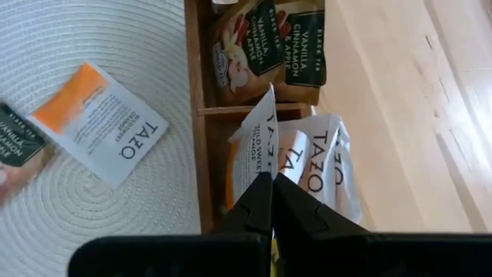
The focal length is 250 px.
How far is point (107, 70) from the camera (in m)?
0.194
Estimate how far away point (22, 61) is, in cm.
18.6
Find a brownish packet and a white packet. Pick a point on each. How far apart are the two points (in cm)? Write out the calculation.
Brownish packet: pixel (247, 45), depth ~ 15.7 cm
White packet: pixel (94, 118), depth ~ 18.9 cm
Difference in the image plane ~ 12.5 cm
Depth difference = 18.9 - 15.7 = 3.2 cm
Distance = sqrt(difference in the image plane**2 + depth difference**2) = sqrt(12.5**2 + 3.2**2) = 12.9 cm
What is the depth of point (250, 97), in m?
0.161
